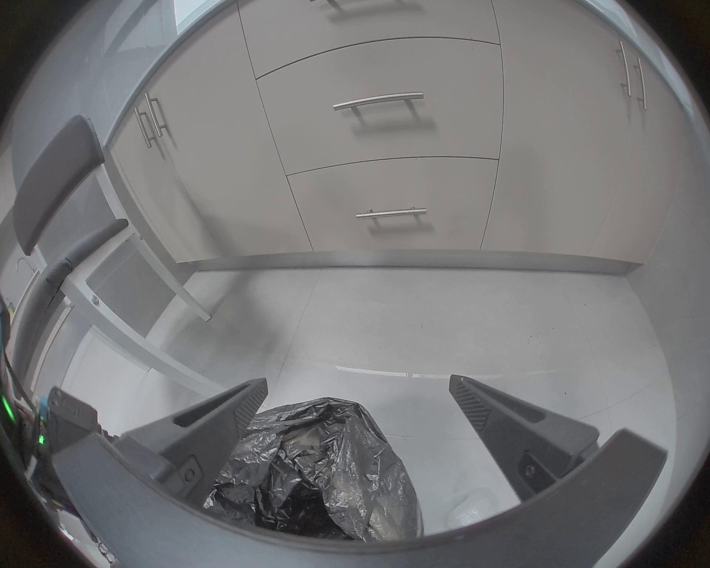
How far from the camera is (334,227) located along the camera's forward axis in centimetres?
48.2

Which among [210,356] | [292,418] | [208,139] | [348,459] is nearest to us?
[348,459]

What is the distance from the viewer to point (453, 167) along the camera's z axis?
31.8 cm

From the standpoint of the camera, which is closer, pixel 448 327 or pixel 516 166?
pixel 516 166

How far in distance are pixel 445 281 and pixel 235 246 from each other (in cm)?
69.5

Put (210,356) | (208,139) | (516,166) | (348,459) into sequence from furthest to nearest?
(210,356) → (208,139) → (516,166) → (348,459)

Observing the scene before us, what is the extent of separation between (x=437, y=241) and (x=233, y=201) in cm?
56.3

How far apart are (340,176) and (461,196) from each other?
26.3 centimetres

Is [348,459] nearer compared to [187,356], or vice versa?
[348,459]

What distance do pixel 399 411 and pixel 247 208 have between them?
2.032 feet

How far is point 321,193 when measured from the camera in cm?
41.8

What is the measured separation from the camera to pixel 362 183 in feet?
1.264

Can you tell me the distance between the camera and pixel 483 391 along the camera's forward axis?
0.068 metres

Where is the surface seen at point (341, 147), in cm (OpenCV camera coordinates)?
(-2.7, -27.3, 33.5)

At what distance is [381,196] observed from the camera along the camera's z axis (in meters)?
0.400

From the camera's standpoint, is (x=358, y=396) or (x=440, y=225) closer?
(x=358, y=396)

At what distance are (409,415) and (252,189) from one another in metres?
0.628

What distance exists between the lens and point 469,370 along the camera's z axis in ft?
1.144

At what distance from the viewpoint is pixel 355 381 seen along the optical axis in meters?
0.382

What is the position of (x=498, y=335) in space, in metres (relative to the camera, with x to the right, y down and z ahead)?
(0.342, 0.122, 0.383)

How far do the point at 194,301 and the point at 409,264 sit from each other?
72.6 centimetres

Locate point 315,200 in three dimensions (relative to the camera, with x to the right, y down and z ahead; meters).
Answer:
(-0.094, -0.200, 0.433)

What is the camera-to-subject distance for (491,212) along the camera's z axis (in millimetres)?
361
